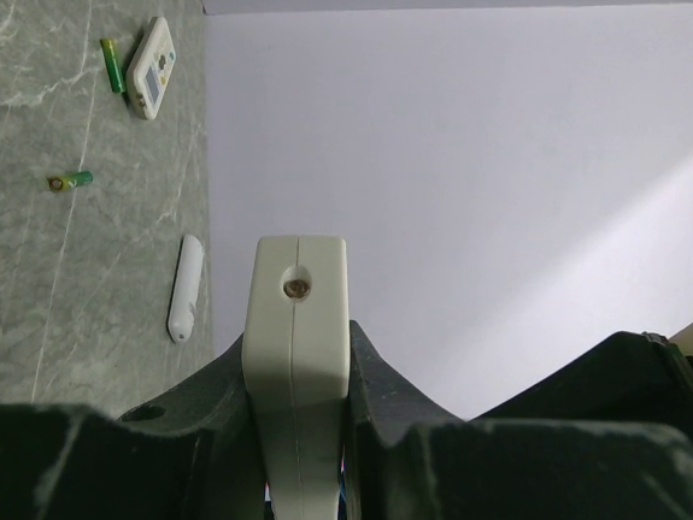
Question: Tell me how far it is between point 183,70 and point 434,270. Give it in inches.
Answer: about 19.6 in

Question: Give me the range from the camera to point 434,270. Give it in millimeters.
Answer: about 814 mm

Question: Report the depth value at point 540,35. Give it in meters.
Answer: about 0.855 m

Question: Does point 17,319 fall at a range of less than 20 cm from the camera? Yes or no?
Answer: no

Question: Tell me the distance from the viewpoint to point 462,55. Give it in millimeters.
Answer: about 843 mm

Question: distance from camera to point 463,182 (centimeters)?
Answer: about 82.7 cm

